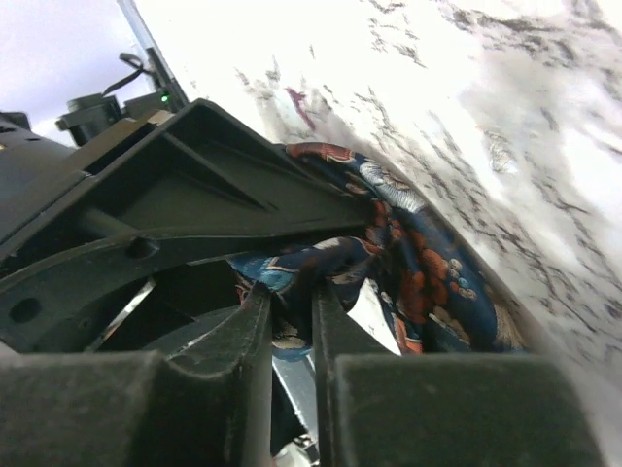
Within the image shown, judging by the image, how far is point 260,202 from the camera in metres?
0.138

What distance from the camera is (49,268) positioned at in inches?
3.94

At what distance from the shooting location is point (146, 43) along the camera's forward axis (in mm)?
564

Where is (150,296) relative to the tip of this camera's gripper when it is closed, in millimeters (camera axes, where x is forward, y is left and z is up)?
(9, 62, -6)

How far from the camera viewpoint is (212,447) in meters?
0.055

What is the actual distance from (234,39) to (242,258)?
0.155 meters

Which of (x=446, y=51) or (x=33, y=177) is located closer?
(x=446, y=51)

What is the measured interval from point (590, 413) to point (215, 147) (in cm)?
15.1

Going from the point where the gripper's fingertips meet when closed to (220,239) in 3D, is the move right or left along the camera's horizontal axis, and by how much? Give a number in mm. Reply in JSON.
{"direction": "left", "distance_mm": 24}

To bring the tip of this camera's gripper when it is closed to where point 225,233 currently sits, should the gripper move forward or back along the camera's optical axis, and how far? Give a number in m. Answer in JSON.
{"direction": "back", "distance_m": 0.024}

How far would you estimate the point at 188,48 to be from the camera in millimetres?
337

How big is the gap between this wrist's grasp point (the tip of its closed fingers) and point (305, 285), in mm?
24

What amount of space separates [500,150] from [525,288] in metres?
0.039

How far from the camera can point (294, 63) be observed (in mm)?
168

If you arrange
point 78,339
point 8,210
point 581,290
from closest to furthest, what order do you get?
point 581,290 < point 8,210 < point 78,339

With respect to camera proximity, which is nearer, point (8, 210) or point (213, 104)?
point (8, 210)

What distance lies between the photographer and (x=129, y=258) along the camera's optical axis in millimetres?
115

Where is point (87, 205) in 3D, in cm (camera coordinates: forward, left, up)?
(11.8, 7.0, 0.9)

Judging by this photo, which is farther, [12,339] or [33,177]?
[33,177]

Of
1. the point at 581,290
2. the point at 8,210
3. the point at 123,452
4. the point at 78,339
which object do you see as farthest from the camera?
the point at 78,339

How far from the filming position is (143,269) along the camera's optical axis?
121mm

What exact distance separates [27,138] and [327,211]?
124mm

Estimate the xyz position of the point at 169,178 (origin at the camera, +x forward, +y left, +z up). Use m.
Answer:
(0.142, 0.054, 0.021)

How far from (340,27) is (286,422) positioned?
3.381 ft

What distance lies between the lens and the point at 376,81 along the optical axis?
0.403 feet

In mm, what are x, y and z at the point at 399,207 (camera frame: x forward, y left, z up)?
(128, -29, 9)

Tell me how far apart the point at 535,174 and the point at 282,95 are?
0.460 feet
